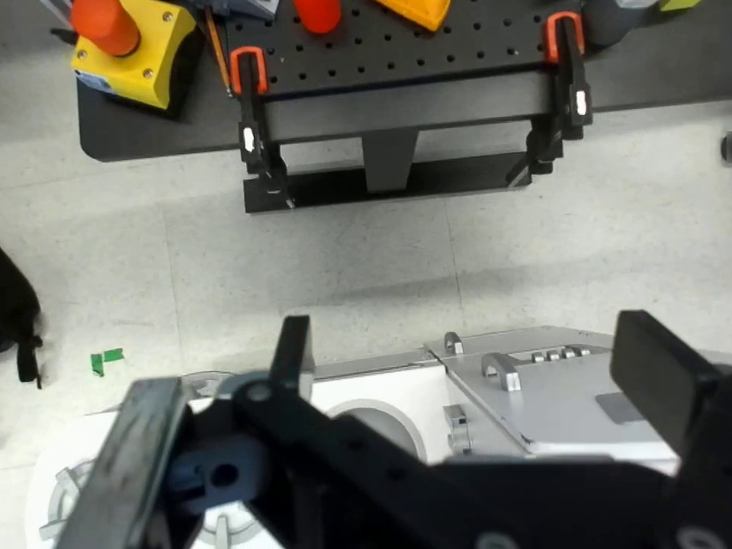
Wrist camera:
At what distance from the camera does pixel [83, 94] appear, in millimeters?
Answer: Around 493 mm.
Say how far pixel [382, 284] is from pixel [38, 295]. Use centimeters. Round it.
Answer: Around 76 cm.
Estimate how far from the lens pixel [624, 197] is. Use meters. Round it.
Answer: Around 1.22 m.
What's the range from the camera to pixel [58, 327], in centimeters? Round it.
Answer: Around 124 cm.
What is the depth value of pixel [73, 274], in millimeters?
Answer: Around 1245 mm.
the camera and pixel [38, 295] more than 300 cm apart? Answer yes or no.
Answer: No.
